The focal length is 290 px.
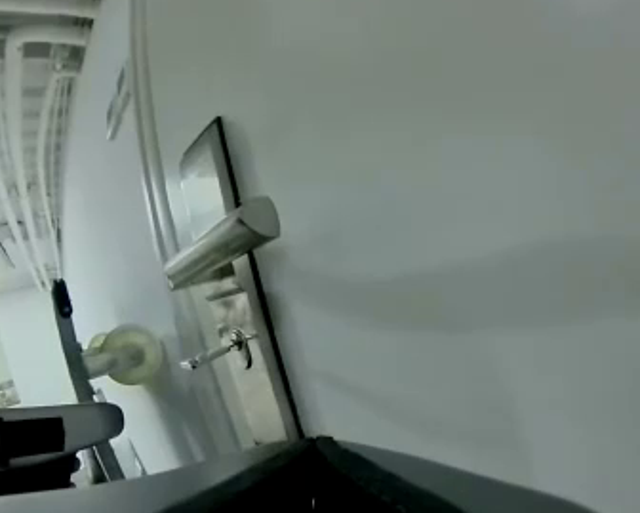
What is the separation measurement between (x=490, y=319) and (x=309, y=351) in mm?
130

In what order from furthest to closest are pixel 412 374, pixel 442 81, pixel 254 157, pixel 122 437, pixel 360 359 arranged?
pixel 122 437 → pixel 254 157 → pixel 360 359 → pixel 412 374 → pixel 442 81

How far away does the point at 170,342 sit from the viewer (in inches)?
18.72

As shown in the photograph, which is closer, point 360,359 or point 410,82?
point 410,82

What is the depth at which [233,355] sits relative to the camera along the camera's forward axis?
0.839 feet

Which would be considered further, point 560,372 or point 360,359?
point 360,359

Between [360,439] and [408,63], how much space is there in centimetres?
24.0

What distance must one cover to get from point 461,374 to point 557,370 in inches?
1.89

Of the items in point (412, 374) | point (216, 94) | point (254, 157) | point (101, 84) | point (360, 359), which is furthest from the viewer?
point (101, 84)

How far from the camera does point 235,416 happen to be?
293mm

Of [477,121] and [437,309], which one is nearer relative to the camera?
[477,121]

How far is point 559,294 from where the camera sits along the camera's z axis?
0.104 meters

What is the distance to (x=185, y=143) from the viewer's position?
285mm

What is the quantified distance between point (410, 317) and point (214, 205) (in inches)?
7.28

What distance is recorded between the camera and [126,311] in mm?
701

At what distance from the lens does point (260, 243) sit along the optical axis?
5.71 inches

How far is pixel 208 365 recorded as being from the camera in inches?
12.89

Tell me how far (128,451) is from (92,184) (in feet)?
6.125

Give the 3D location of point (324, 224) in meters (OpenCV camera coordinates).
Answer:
(0.003, -0.021, 0.184)

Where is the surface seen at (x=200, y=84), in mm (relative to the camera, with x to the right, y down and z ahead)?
(-116, -171, 256)

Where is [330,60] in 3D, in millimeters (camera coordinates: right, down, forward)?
(6, -123, 165)

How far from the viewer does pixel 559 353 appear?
104 mm

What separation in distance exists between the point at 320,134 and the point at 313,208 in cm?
4.7
